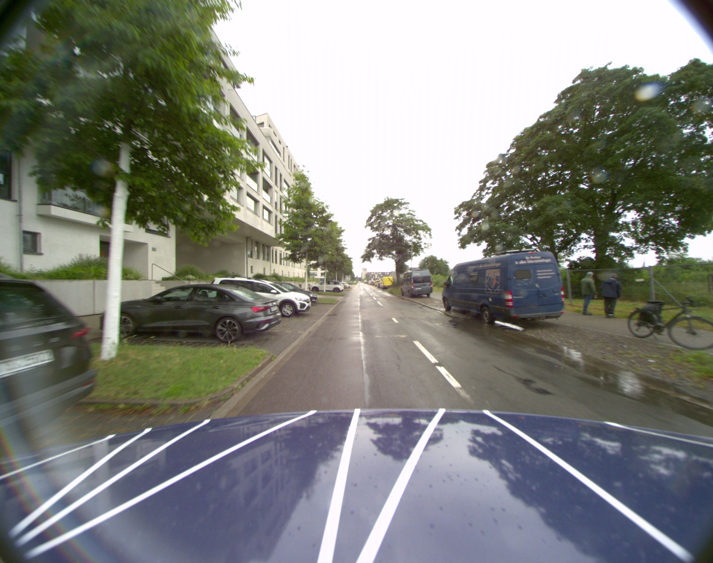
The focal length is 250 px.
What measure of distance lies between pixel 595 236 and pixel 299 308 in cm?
1934

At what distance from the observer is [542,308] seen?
26.8 feet

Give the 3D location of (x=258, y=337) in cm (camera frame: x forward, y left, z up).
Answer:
(622, 246, -131)

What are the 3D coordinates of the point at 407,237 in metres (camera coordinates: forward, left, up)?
(34.79, -6.93, 6.43)

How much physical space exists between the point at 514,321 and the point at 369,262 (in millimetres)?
26094

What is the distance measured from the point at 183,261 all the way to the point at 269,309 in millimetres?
28114

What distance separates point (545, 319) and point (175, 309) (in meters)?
10.8

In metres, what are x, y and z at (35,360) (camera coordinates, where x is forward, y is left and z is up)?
(2.01, 2.60, -0.61)

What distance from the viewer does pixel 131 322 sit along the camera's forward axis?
19.8 feet

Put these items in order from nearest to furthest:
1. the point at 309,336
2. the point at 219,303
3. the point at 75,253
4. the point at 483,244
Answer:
the point at 219,303, the point at 309,336, the point at 75,253, the point at 483,244

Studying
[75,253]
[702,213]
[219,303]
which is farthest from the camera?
[702,213]

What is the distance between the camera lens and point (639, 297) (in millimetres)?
16631

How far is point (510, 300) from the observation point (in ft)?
27.0

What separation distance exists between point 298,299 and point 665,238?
2224cm

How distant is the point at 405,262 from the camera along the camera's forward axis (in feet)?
117

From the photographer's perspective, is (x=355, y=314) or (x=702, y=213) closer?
(x=355, y=314)

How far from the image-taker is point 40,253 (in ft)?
32.2

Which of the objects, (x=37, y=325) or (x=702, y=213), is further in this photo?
(x=702, y=213)

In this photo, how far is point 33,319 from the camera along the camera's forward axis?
230 centimetres

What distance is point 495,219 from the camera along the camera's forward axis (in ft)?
69.7

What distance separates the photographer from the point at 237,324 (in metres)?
6.07

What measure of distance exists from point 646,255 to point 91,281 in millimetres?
29760
